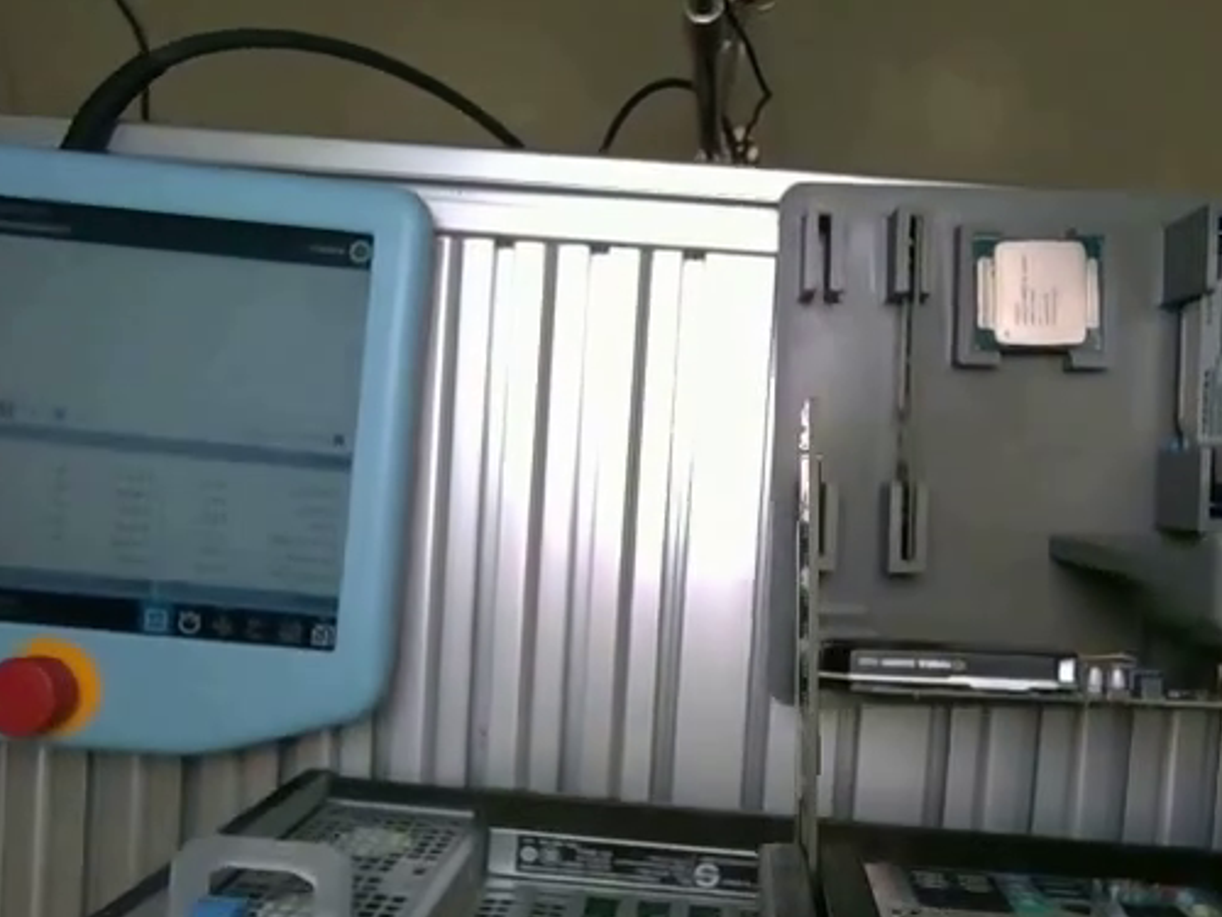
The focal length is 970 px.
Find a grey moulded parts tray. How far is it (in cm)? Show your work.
Position in the image: (988, 441)
Edges: (774, 440), (1158, 449)
Size in pixels = sqrt((1158 - 774)^2 + (449 - 440)^2) = 384 px
Actual size ≈ 16.2 cm
Distance from the camera = focal length * actual size / size in pixels = 970 * 16.2 / 384 = 40.9 cm
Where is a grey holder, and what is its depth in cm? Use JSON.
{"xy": [206, 857], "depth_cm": 27.0}
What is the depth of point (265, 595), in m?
0.372
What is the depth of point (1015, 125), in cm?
126.5
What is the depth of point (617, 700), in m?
0.409
